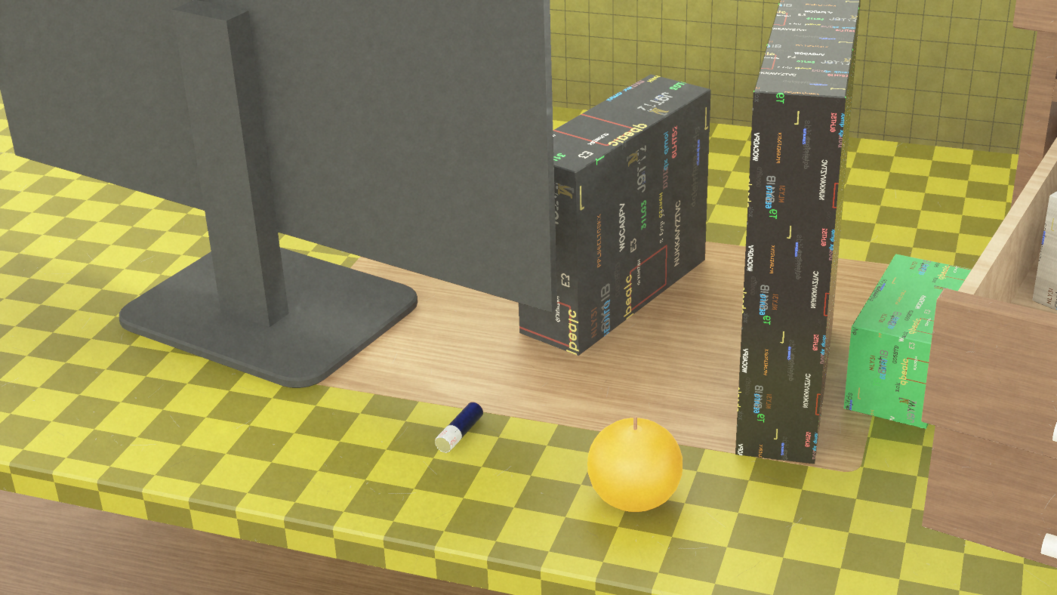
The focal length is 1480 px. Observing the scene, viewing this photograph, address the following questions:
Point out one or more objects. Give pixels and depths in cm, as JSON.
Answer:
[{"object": "monitor", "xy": [302, 155], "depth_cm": 116.7}]

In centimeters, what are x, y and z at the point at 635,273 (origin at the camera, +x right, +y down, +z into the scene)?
(9.0, -2.0, 124.3)

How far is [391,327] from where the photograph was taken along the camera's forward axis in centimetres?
125.2

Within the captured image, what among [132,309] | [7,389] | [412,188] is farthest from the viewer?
[132,309]

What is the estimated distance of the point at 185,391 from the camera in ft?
3.880

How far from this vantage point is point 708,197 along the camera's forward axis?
57.00 inches

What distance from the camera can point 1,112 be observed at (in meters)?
1.687

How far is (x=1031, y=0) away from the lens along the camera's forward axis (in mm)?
726

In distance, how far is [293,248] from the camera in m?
1.385

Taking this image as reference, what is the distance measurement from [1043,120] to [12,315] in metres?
0.866

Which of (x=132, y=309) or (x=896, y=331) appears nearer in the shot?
(x=896, y=331)

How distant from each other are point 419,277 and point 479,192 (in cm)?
25.9

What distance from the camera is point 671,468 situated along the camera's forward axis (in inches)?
39.66

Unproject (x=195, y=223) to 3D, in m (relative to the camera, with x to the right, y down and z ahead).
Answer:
(-0.323, -0.072, 1.435)

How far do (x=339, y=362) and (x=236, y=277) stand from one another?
12.1cm

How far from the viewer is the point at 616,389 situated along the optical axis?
3.822 feet

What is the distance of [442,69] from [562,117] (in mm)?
585

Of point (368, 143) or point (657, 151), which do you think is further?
point (657, 151)
